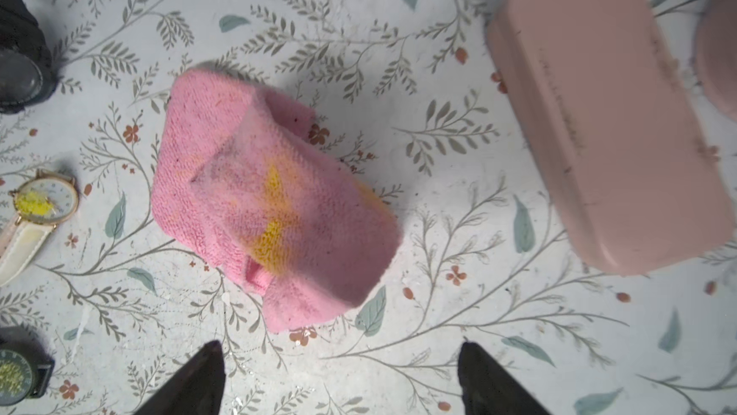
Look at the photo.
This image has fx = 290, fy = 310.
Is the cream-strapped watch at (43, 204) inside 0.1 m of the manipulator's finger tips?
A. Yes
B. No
B. No
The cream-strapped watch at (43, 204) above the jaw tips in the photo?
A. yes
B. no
A. yes
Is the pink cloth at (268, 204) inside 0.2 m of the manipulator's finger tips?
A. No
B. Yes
B. Yes
